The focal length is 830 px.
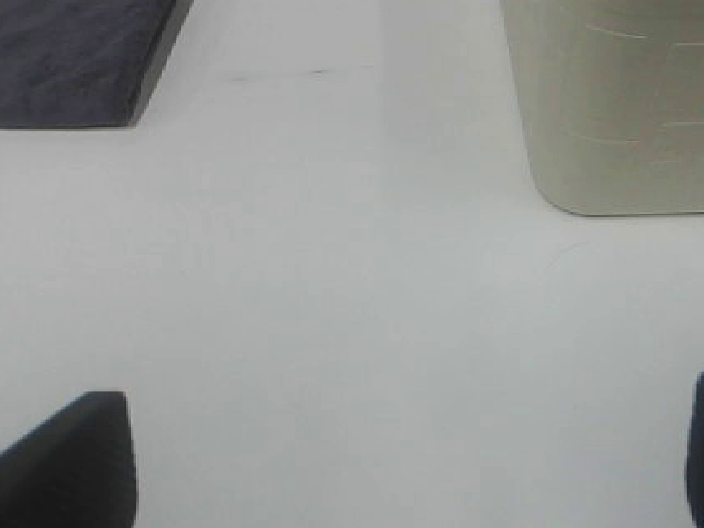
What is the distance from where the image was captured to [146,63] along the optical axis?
0.542m

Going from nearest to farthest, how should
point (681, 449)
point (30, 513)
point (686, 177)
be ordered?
point (30, 513)
point (681, 449)
point (686, 177)

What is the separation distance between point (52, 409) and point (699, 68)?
33.7cm

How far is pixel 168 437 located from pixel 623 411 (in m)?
0.212

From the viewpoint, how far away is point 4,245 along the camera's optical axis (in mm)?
465

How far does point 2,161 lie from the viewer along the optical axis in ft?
1.655

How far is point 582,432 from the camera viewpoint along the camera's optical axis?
0.382 metres

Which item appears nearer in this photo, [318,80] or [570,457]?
[570,457]

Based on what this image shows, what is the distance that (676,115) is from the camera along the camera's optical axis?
0.386m

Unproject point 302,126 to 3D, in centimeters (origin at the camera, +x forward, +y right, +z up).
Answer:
(51.2, -3.1, 8.5)

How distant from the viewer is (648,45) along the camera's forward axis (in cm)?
35.1

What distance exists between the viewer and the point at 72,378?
0.414 metres

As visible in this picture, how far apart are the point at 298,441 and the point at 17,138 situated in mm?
270

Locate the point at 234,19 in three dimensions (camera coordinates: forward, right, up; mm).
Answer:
(580, -82, 172)

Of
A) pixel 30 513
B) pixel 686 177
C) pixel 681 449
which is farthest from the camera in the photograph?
pixel 686 177

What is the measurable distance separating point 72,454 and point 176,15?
529mm

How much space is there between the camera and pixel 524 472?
37.1cm

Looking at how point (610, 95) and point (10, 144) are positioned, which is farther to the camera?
point (10, 144)

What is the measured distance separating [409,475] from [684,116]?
0.696ft

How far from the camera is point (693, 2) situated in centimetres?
33.1

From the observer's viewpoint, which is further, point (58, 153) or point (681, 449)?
point (58, 153)

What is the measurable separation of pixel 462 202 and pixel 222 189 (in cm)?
13.9

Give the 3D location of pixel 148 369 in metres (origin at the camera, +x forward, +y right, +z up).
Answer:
(0.414, -0.099, -0.051)
